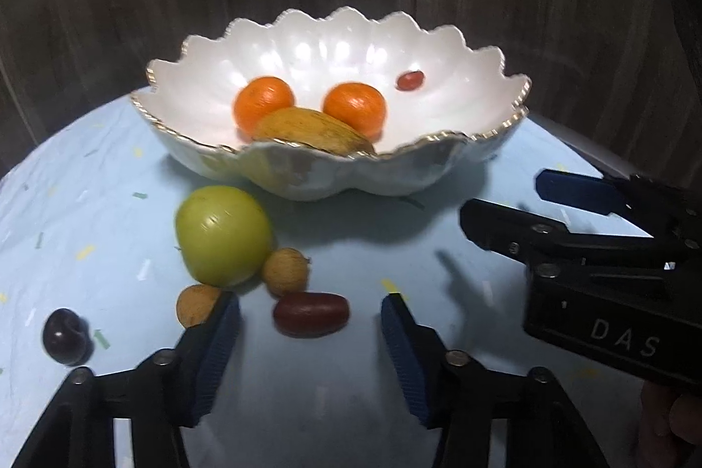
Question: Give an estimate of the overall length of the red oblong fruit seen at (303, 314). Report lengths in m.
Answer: Around 0.032 meters.

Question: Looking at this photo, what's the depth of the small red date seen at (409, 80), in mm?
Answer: Around 259 millimeters.

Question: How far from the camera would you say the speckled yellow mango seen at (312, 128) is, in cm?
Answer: Around 16.3 centimeters.

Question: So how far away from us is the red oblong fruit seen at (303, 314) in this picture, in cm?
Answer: Around 12.4 centimeters.

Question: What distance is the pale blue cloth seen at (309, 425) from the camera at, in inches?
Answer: Around 4.0 inches.

